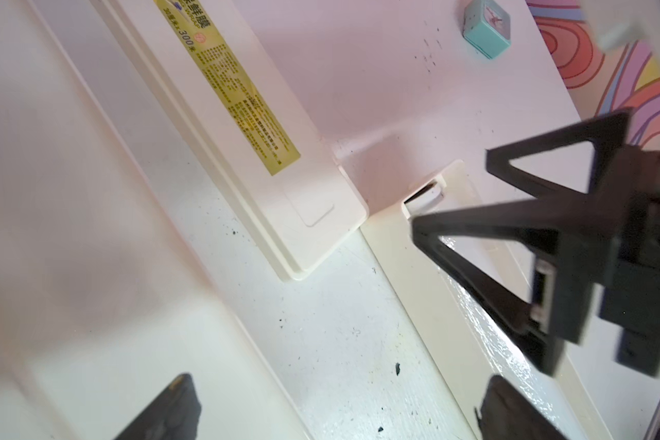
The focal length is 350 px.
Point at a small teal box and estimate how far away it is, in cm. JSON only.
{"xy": [485, 18], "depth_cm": 45.1}
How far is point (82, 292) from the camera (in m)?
0.14
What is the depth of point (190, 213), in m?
0.24
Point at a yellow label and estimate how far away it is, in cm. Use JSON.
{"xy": [207, 41], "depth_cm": 26.4}
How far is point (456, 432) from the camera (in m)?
0.30
